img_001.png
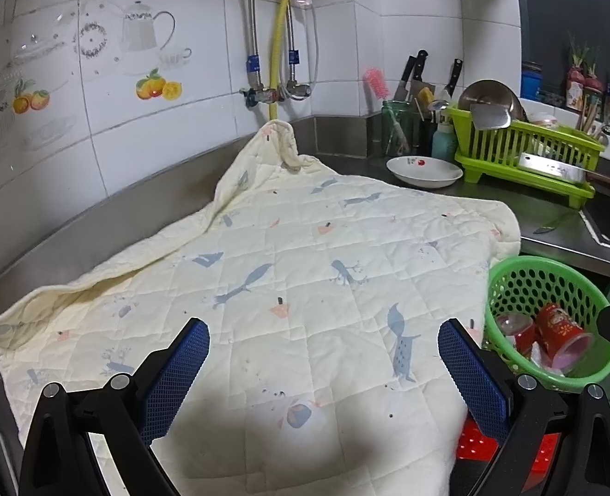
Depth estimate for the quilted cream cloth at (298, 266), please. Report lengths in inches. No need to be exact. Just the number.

15

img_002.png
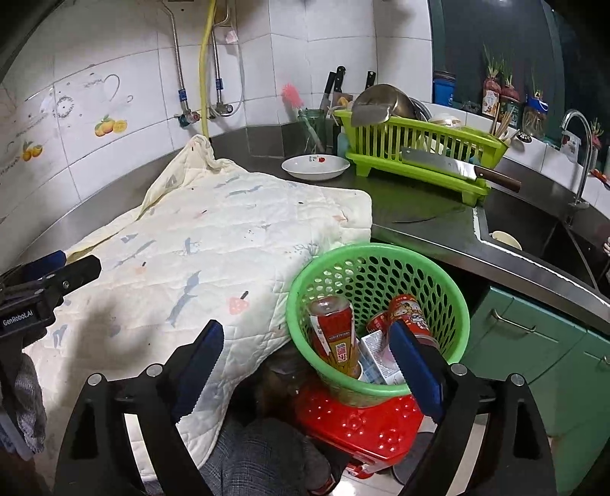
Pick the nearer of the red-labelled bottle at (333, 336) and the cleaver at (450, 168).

red-labelled bottle

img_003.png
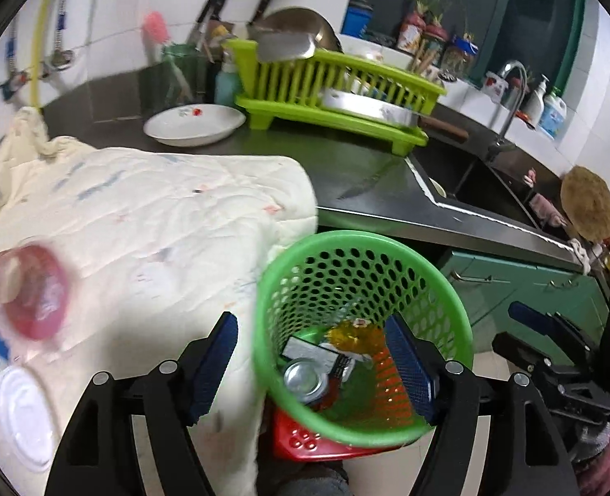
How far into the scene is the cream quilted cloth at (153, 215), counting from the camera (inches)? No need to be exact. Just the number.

9

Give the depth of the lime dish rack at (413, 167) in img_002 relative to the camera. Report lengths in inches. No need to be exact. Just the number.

19

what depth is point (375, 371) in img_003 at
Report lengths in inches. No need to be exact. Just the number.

16

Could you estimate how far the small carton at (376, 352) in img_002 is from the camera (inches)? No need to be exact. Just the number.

14

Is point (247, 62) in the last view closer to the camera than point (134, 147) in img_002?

yep

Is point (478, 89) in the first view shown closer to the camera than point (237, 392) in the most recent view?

nope

